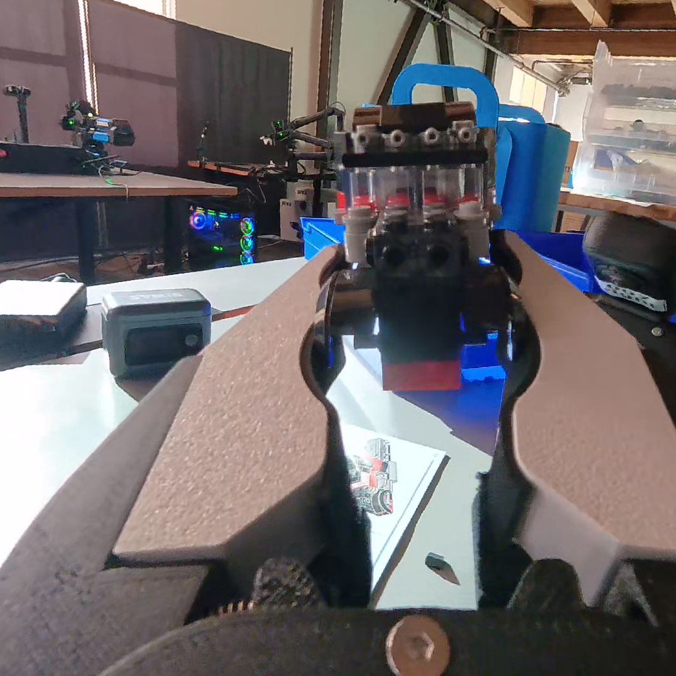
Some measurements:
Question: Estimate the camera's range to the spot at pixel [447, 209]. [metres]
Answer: about 0.11 metres

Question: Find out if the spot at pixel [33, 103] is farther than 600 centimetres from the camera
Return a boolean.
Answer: false

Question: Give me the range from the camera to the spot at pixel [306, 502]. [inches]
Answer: about 3 inches

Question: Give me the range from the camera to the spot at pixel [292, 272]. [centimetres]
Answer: about 81 centimetres

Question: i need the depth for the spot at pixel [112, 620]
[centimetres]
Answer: about 6 centimetres

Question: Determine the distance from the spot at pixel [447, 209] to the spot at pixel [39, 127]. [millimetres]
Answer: about 4107 millimetres

